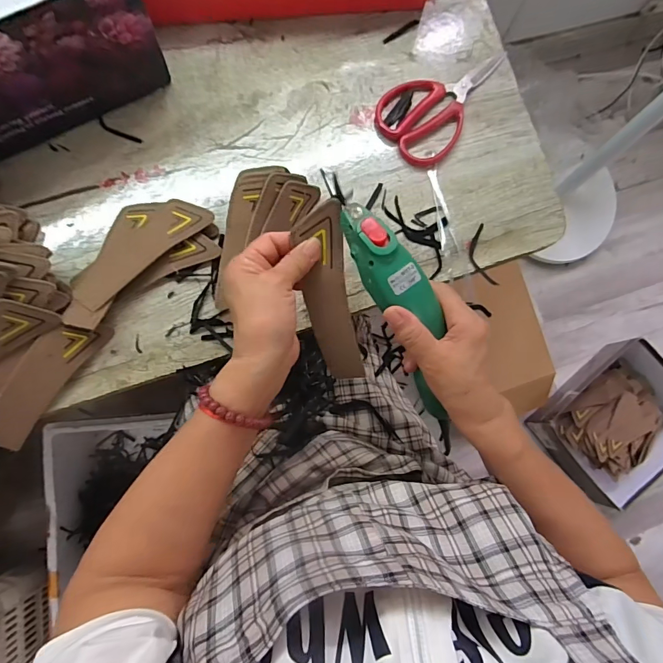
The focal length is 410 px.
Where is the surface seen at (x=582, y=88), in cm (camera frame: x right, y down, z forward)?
(69.2, -65.3, 115.5)

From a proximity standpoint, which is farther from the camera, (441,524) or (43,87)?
(43,87)

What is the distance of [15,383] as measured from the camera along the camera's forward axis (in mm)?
419

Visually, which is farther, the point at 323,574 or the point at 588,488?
the point at 588,488

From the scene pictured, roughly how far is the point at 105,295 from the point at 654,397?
1232 mm

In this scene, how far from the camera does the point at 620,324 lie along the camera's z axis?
1.084 metres

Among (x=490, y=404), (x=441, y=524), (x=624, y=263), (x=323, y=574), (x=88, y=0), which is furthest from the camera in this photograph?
(x=624, y=263)

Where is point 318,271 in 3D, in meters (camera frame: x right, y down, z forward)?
(-0.008, -0.047, 0.352)

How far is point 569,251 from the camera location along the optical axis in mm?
1083

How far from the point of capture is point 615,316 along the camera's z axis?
1.084 m

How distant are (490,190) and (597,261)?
31.86 inches

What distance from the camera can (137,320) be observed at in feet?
1.500

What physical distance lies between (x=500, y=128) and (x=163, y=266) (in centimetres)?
43.7

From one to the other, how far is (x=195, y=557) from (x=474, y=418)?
0.247 meters

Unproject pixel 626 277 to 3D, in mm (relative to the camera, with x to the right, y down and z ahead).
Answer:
(836, -147, 1114)

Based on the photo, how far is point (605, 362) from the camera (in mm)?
972

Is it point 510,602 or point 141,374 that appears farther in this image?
point 141,374

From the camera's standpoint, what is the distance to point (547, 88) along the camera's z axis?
1041 mm

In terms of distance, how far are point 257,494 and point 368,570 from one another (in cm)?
20.5

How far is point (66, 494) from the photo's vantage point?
31.15 inches

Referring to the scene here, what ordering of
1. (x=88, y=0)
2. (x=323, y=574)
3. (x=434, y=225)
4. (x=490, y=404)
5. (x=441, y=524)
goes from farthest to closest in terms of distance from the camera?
(x=434, y=225) → (x=88, y=0) → (x=490, y=404) → (x=441, y=524) → (x=323, y=574)

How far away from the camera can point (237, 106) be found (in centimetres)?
51.4

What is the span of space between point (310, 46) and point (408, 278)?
15.03 inches
